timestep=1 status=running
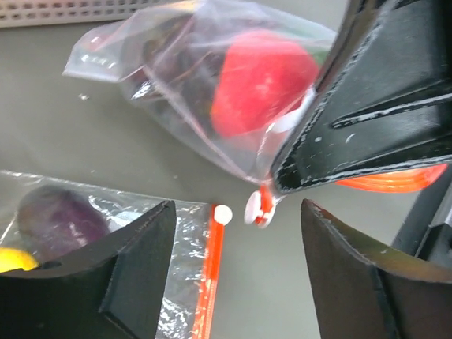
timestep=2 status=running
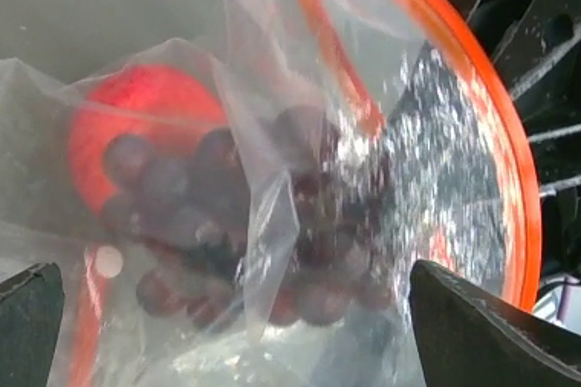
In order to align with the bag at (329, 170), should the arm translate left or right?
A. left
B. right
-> B
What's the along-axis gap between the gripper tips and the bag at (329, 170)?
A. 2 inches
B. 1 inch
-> A
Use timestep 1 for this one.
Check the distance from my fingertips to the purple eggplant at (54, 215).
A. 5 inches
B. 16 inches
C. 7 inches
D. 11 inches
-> A
